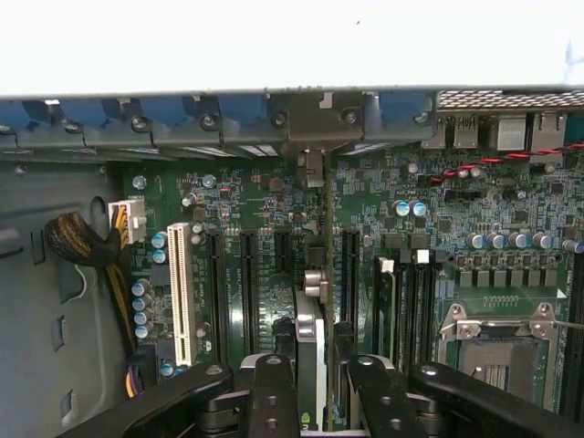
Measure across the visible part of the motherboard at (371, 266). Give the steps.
Physical span ≈ 27.3 cm
Endpoints: (132, 247), (571, 282)
Span in the image = √((571 − 132)² + (282 − 247)²) = 440 px
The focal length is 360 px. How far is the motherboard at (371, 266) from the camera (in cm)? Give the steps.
Distance = focal length × physical span / span in the image = 360 × 27.3 / 440 = 22.3 cm
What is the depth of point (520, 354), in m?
0.23
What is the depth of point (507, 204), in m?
0.21
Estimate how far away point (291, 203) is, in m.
0.21
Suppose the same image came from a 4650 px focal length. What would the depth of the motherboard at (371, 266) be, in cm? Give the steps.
Distance = focal length × physical span / span in the image = 4650 × 27.3 / 440 = 288.5 cm
